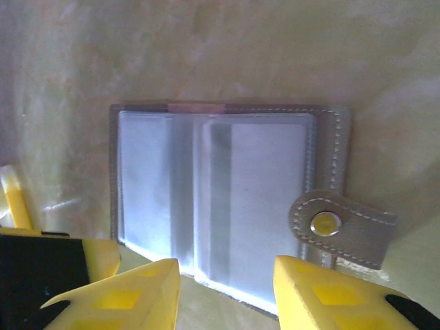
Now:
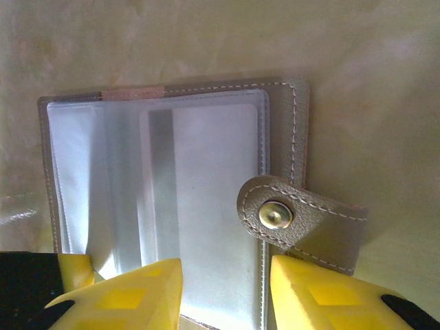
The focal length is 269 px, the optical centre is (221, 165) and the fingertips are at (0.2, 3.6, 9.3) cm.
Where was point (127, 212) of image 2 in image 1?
[184, 206]
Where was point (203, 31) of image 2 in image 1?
[260, 61]
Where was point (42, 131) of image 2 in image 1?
[111, 134]
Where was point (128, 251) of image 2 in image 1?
[182, 238]
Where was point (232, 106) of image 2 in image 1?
[284, 126]
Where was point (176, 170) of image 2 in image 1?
[232, 174]
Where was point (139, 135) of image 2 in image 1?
[200, 143]
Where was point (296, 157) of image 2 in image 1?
[337, 171]
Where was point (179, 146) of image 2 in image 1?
[236, 155]
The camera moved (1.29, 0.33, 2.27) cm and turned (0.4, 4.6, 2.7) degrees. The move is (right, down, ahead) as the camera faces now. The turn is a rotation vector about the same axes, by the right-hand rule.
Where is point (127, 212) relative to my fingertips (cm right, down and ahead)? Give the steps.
Same point in image 1: (184, 206)
Lens distortion: small
With the camera's turn undone = (184, 206) rotated by (-0.4, -4.6, -2.7) degrees = (164, 211)
Disparity in x = 164 − 127 = 37 px
Pixels from centre = 164 − 221 = -57 px
Depth = (focal length × move right − pixels from centre × move ahead) ÷ disparity = (269 × 1.29 − (-57) × 2.27) ÷ 37 = (347.01 − (-129.39)) ÷ 37 = 476.4 ÷ 37 = 12.9 cm
Right of the camera = (x − centre x) × depth ÷ focal length = (127 − 221) × 12.9 ÷ 269 = -4.5 cm
Down from the camera = (y − centre y) × depth ÷ focal length = (212 − 165) × 12.9 ÷ 269 = 2.3 cm
From the fingertips = (right, down, depth) − fingertips = (-4.5, 2.3, 12.9) − (0.2, 3.6, 9.3) = (-4.7, -1.3, 3.6) cm
If I closed now, would that point be between the fingertips? no
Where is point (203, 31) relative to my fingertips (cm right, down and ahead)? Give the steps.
Same point in image 1: (260, 61)
Lens distortion: small
With the camera's turn undone = (260, 61) rotated by (-0.4, -4.6, -2.7) degrees = (233, 63)
Disparity in y = 63 − 31 = 32 px
Pixels from centre = 63 − 165 = -102 px
Depth = (focal length × move down − pixels from centre × move ahead) ÷ disparity = (269 × 0.33 − (-102) × 2.27) ÷ 32 = (88.77 − (-231.54)) ÷ 32 = 320.31 ÷ 32 = 10.0 cm
Right of the camera = (x − centre x) × depth ÷ focal length = (203 − 221) × 10.0 ÷ 269 = -0.7 cm
Down from the camera = (y − centre y) × depth ÷ focal length = (31 − 165) × 10.0 ÷ 269 = -5.0 cm
From the fingertips = (right, down, depth) − fingertips = (-0.7, -5.0, 10.0) − (0.2, 3.6, 9.3) = (-0.9, -8.6, 0.7) cm
If I closed now, would that point be between the fingertips? no
